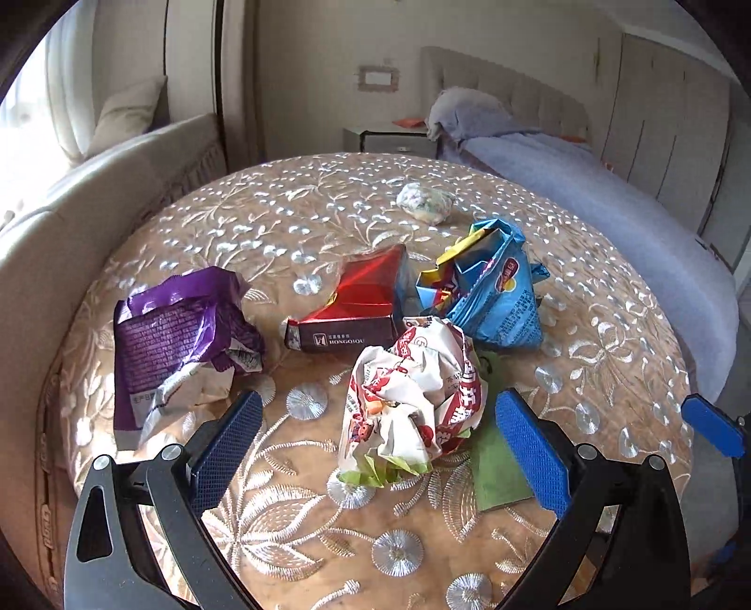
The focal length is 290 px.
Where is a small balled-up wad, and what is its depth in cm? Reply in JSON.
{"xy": [425, 201], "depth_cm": 29.2}
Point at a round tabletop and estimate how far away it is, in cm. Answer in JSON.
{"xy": [609, 337], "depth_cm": 20.5}
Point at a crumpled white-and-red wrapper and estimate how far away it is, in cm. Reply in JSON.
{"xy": [413, 398], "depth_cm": 10.7}
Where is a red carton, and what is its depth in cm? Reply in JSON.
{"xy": [352, 305], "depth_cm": 15.5}
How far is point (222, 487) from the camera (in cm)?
6.8
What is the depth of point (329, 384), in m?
0.165
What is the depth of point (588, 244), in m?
0.343
